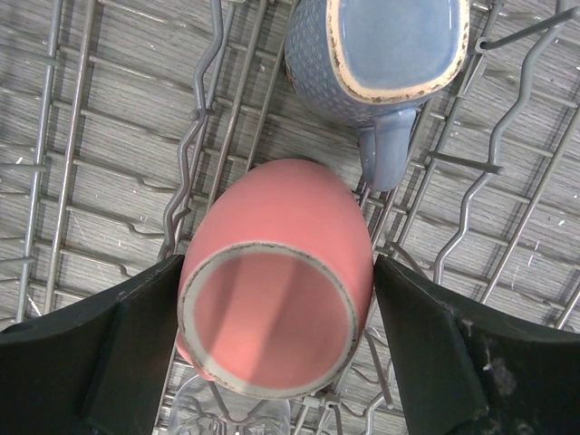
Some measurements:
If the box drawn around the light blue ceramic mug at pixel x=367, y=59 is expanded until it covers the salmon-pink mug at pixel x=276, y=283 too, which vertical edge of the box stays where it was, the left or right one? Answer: right
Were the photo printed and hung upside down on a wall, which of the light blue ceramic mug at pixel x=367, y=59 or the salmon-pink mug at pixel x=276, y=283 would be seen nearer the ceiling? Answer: the salmon-pink mug
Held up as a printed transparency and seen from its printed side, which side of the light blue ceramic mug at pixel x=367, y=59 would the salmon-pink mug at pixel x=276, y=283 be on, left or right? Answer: left
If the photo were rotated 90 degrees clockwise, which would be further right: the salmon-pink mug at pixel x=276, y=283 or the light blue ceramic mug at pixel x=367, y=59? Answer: the light blue ceramic mug
